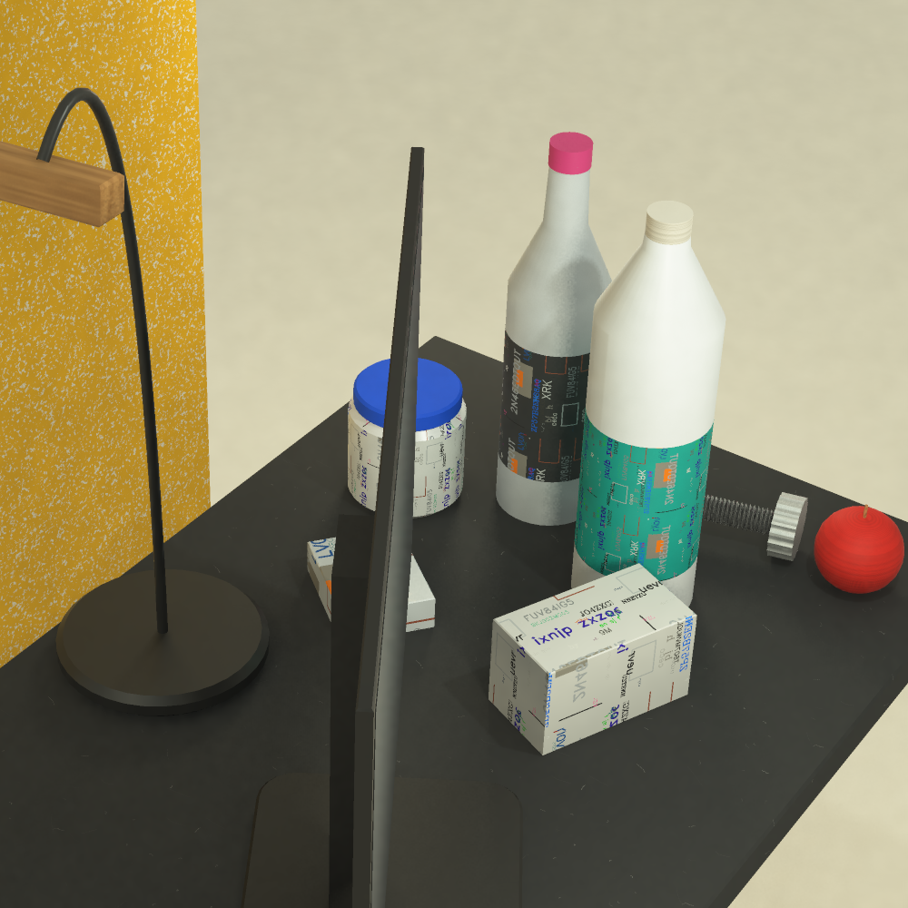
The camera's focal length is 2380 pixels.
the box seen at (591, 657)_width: 0.09 m
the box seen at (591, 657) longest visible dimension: 0.15 m
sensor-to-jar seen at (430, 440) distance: 1.73 m
